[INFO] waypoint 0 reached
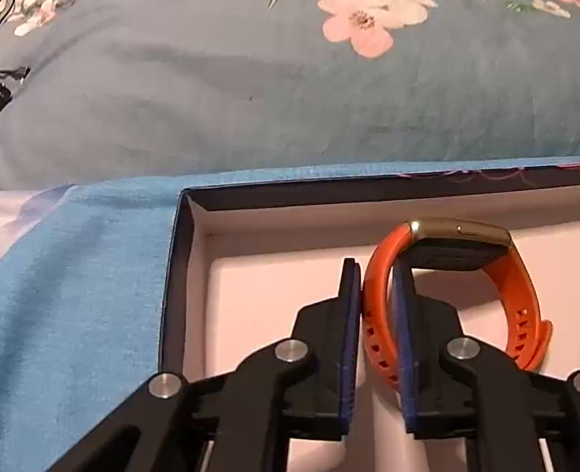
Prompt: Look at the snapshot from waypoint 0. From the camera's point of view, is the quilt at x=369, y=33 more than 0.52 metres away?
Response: No

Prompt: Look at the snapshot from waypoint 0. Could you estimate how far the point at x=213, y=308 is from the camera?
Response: It's about 0.153 metres away.

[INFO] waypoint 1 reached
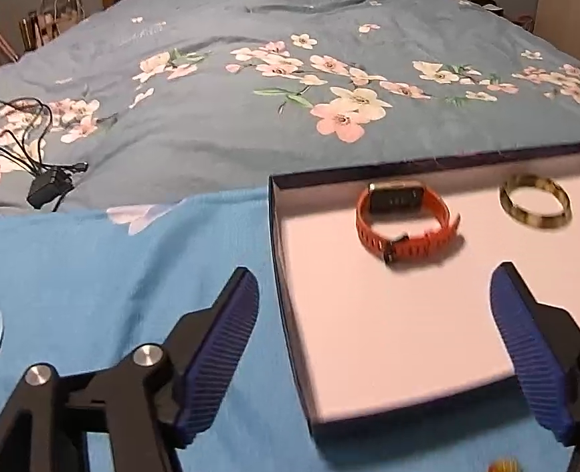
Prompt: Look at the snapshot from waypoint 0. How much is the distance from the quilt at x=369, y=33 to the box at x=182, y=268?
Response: About 0.277 metres, straight-line.

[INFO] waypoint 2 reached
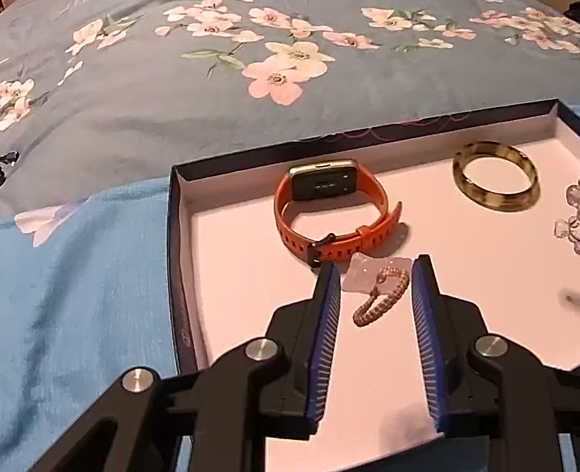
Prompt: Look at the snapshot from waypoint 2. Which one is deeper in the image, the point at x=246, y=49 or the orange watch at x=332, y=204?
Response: The point at x=246, y=49 lies farther out.

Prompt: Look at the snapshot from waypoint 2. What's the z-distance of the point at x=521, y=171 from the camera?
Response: Maybe 0.257 metres.

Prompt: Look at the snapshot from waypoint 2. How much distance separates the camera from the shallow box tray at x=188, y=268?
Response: Roughly 0.221 metres.

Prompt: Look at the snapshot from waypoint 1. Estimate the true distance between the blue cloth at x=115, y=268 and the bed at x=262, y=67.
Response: 0.476 metres

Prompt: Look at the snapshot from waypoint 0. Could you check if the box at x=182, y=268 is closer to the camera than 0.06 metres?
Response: No

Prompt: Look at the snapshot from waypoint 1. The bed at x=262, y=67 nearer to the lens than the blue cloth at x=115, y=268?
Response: No

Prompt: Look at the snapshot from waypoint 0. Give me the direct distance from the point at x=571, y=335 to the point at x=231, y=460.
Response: Best guess: 0.144 metres.

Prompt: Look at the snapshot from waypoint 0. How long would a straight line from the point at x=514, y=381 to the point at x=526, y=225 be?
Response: Just about 0.120 metres.

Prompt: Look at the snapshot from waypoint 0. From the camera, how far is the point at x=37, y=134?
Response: Its depth is about 0.293 metres.

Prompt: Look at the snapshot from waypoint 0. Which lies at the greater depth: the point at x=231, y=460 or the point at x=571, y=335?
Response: the point at x=571, y=335

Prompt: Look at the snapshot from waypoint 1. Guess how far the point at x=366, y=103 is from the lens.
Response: Its depth is about 0.564 metres.

